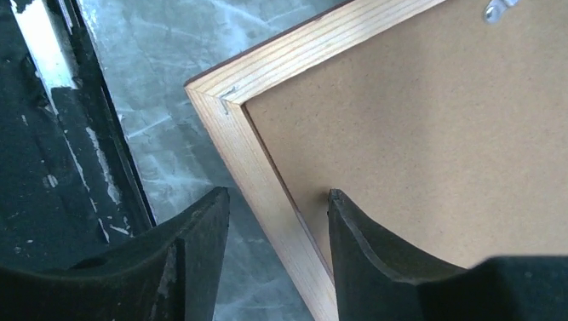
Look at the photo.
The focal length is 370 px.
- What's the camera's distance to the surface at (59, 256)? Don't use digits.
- One hundred forty-eight millimetres
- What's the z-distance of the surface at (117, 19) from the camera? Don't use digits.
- One hundred twenty-seven millimetres
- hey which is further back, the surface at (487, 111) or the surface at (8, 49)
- The surface at (487, 111)
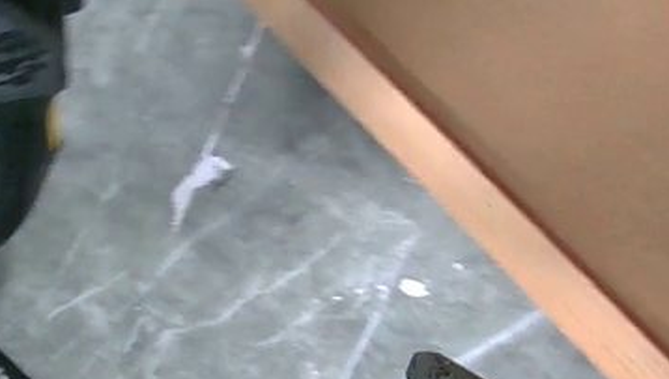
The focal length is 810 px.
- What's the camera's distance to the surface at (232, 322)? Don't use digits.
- Two hundred eighty-three millimetres
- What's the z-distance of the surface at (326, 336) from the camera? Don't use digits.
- Two hundred sixty-seven millimetres
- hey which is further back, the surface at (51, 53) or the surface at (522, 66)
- The surface at (522, 66)
